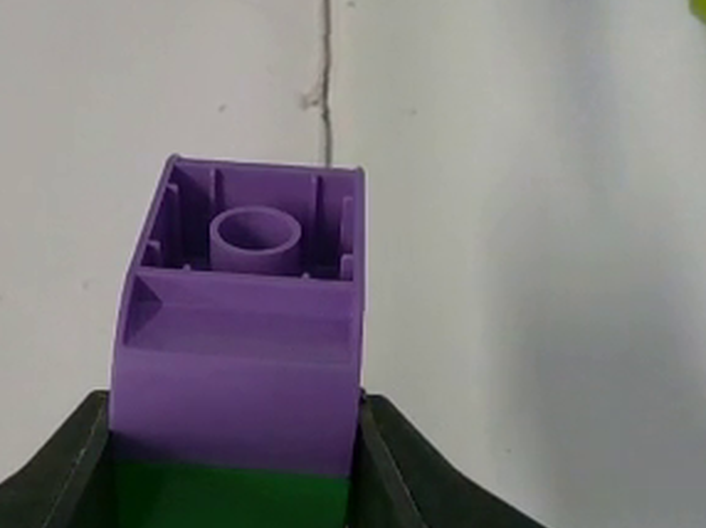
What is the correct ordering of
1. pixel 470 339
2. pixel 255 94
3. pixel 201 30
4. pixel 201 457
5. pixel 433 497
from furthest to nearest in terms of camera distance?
pixel 201 30, pixel 255 94, pixel 470 339, pixel 201 457, pixel 433 497

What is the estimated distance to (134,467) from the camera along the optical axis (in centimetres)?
12.4

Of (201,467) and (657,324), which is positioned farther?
(657,324)

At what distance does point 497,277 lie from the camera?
330 mm

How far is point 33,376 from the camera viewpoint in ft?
1.583

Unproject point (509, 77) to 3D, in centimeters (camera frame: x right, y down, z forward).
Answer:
(5.4, -6.5, 34.8)

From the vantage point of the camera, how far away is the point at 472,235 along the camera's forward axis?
1.117ft

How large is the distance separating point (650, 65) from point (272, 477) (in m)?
0.234

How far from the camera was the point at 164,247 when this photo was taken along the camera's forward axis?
141 millimetres

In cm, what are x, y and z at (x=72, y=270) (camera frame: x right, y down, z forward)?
(-14.3, 0.3, 48.3)

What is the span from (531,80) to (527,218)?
0.163ft

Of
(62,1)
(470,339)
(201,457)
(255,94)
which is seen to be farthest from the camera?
(62,1)

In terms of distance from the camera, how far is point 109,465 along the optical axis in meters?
0.120

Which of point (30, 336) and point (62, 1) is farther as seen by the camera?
point (62, 1)

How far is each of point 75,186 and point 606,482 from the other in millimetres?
323

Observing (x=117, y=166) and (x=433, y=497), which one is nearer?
(x=433, y=497)

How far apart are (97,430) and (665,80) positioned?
9.43 inches

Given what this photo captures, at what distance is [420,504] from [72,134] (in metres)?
0.455

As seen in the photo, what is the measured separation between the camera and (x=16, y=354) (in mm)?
496

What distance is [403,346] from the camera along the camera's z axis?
0.347 metres

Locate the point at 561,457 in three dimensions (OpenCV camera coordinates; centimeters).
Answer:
(6.2, 5.8, 29.9)

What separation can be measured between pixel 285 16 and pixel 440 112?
0.340 feet

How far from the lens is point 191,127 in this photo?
45.0 centimetres
